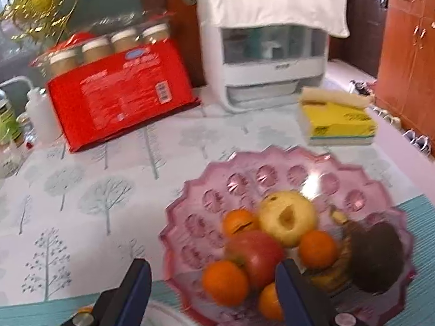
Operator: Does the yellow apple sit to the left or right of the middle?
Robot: right
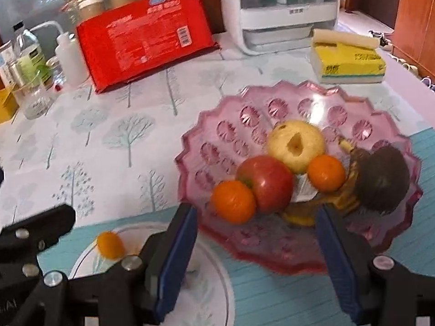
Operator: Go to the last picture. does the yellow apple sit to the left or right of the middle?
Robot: right
